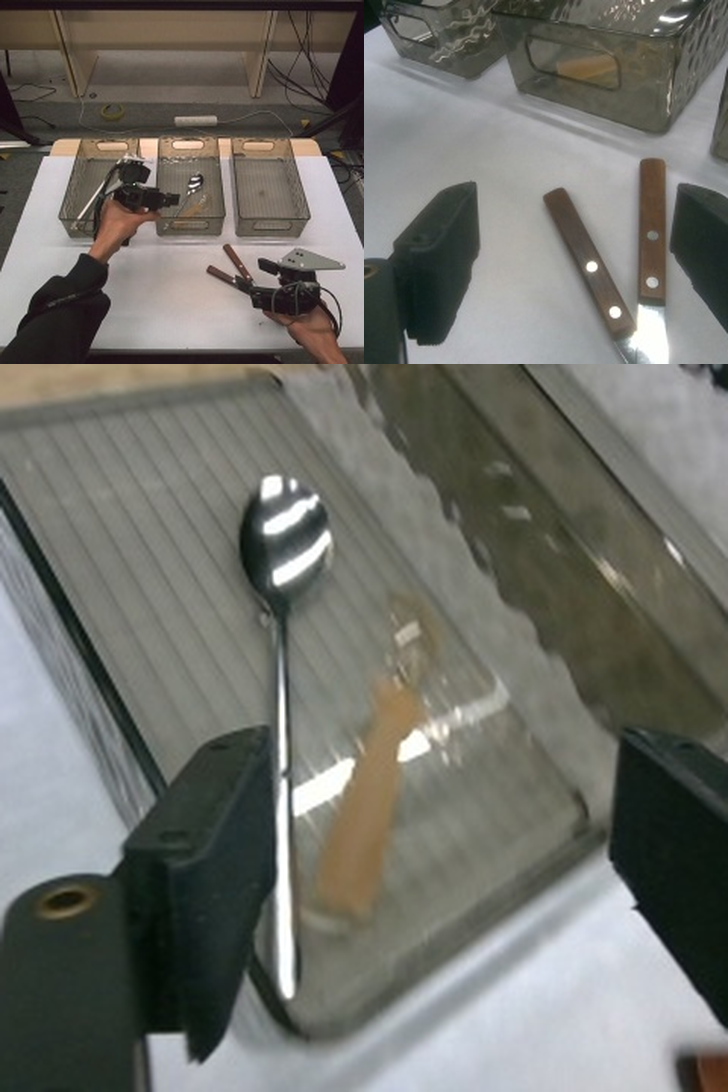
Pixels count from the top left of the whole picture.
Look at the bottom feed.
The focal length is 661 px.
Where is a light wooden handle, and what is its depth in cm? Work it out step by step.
Position in the image: (365, 820)
Edge pixels: (340, 793), (396, 807)
Size in pixels = √((396 − 340)² + (807 − 793)²) = 58 px
Physical size ≈ 2.0 cm
Distance = focal length × physical size ÷ size in pixels = 661 × 2.0 ÷ 58 = 22.8 cm
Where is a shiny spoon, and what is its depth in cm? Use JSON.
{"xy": [283, 668], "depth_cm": 24.0}
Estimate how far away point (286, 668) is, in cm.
24.2
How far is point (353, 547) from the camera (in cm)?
28.0
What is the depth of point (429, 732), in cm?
24.9
